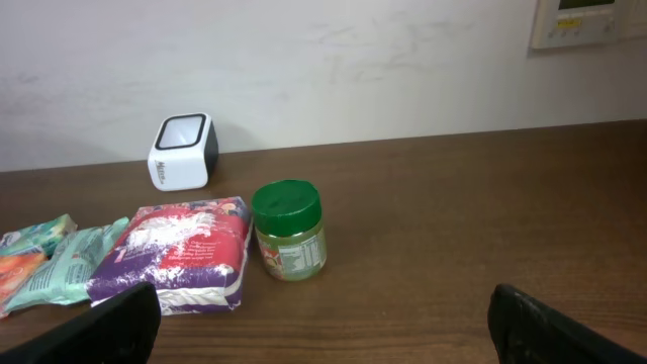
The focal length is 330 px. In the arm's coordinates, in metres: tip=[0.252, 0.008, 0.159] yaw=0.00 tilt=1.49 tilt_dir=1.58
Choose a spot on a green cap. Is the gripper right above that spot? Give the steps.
Green cap: at (286, 202)
Going straight down, the gripper lands: below the picture
Offset right in the picture ≈ -0.042 m
Offset up in the picture ≈ 0.191 m
Picture right, in the arm's axes = (cos(yaw), sin(yaw)) = (cos(0.00), sin(0.00)) = (1.000, 0.000)
Picture up, in the arm's axes = (-sin(yaw), cos(yaw)) = (0.000, 1.000)
Move = offset right × picture right + offset up × picture up = -0.042 × (1.000, 0.000) + 0.191 × (0.000, 1.000) = (-0.042, 0.191) m
Goal = tip + move = (0.252, 0.008) + (-0.042, 0.191) = (0.210, 0.199) m
Length of the move = √((-0.042)² + 0.191²) = 0.196 m
Lined up (within 0.02 m)? 0.196 ≥ 0.02, so no
